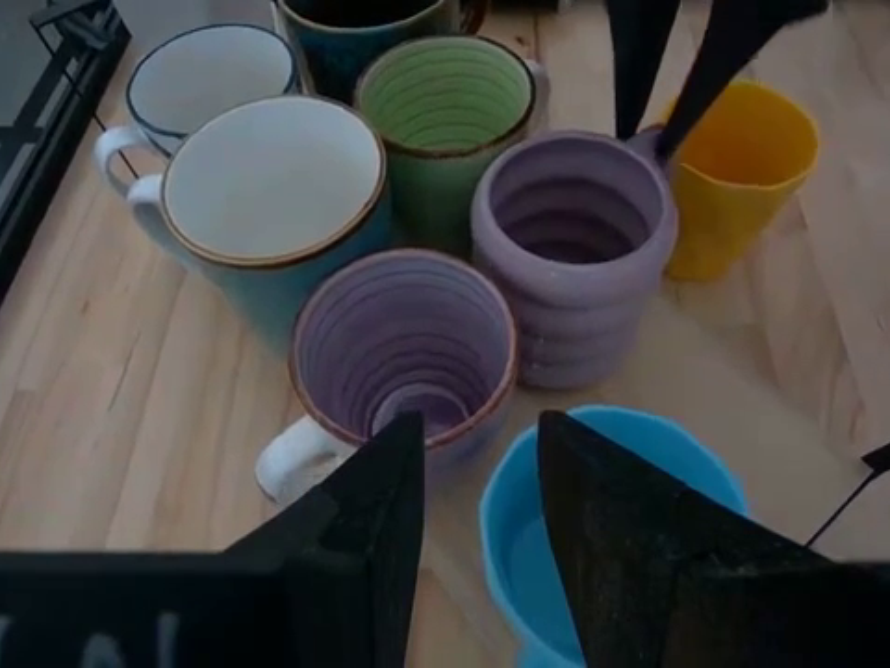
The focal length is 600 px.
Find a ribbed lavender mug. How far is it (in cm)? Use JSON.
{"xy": [573, 205], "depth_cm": 28.3}
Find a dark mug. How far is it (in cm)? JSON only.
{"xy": [323, 34], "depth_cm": 30.3}
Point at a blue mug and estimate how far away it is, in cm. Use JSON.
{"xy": [664, 436], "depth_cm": 20.8}
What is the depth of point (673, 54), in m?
0.515
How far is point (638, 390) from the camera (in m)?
0.315
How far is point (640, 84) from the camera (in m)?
0.262
